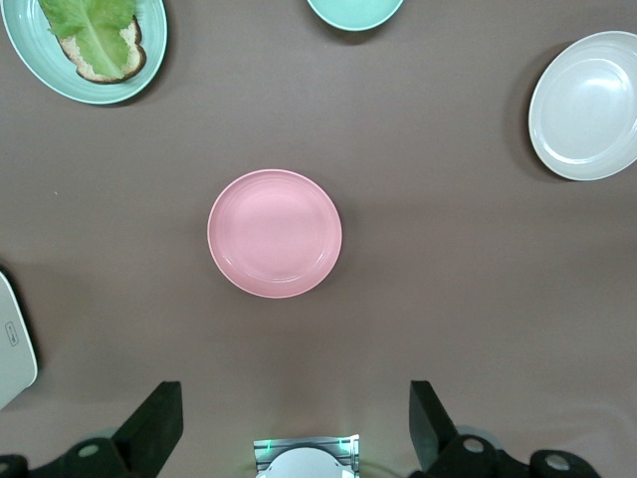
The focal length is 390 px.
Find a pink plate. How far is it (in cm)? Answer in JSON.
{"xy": [275, 234], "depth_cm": 59.3}
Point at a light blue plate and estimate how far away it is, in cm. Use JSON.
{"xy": [36, 45], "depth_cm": 50.1}
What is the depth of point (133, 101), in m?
0.533
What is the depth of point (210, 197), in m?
0.576
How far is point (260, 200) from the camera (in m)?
0.577
